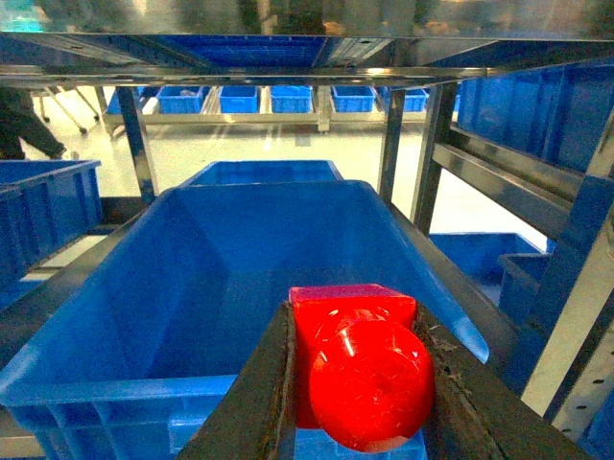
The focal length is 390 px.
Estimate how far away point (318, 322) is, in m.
0.087
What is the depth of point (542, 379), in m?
0.395
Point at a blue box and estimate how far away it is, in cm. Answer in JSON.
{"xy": [122, 330], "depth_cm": 39.5}
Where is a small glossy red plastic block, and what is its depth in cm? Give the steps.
Location: (366, 382)
Opposite edges: (297, 372), (432, 364)
Size in the image = √((432 − 297)² + (372 − 364)²) = 135 px
Actual size ≈ 2.7 cm
Depth = focal length × actual size ÷ size in the image = 390 × 2.7 ÷ 135 = 7.8 cm
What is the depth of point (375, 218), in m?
0.548
